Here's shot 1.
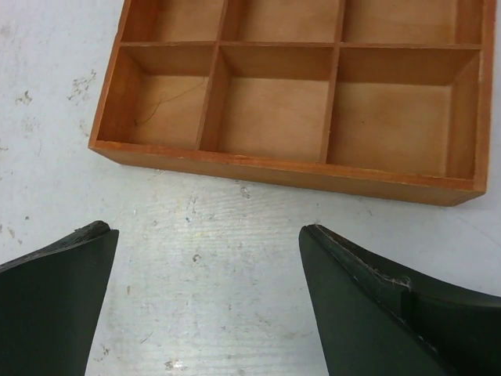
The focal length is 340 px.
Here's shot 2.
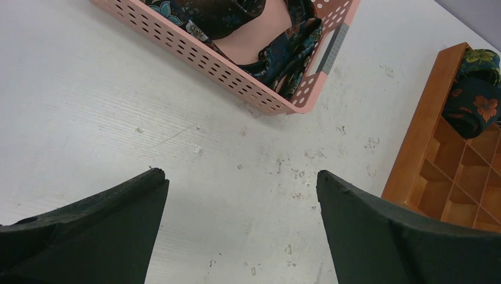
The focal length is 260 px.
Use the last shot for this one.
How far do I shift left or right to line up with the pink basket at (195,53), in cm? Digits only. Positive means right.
-5.8
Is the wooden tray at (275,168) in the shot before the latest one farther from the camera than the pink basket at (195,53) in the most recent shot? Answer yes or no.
No.
